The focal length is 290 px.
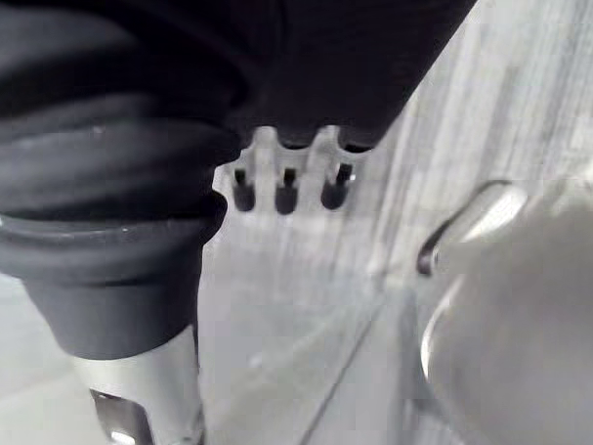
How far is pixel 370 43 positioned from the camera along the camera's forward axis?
6.8 centimetres

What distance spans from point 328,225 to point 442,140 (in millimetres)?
272

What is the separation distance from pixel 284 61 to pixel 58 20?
0.04 meters

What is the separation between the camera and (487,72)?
0.54m

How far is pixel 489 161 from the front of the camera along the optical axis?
0.54 metres

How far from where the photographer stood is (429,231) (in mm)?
575

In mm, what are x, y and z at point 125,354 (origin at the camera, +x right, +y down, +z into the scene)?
(-37, 28, 60)

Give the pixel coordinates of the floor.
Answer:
[304, 315]

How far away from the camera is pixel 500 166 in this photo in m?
0.53

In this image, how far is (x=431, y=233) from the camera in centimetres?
57.3

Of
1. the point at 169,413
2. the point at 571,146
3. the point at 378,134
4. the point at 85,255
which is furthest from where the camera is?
the point at 571,146

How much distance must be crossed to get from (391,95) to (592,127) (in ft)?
2.02

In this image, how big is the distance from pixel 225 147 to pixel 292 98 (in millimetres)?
28

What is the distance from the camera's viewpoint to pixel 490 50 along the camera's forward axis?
0.54 m

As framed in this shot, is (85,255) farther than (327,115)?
No

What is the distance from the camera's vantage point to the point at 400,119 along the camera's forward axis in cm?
59.5

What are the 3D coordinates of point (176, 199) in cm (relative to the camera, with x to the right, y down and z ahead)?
(-2.2, -0.4, 5.4)

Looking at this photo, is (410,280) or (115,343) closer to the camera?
(115,343)
